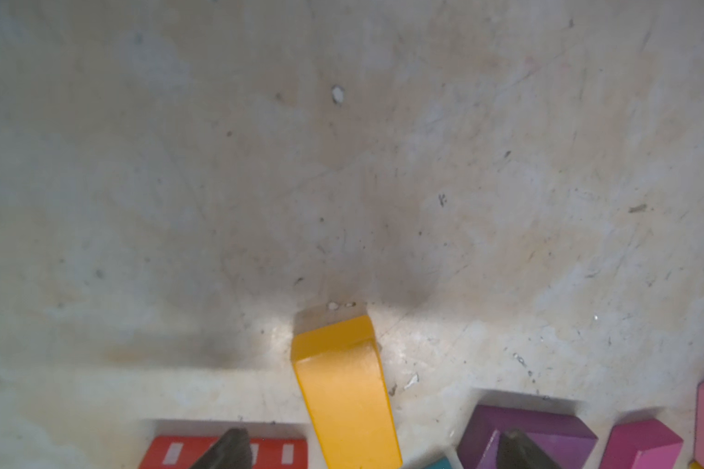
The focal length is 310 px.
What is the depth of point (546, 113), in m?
0.101
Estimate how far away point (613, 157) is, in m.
0.110
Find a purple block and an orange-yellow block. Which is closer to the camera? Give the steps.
Purple block: at (562, 435), depth: about 13.7 cm
Orange-yellow block: at (334, 355), depth: about 9.9 cm
Comparison: 9.9 < 13.7
Closer to the camera: orange-yellow block
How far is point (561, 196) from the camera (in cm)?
11.1
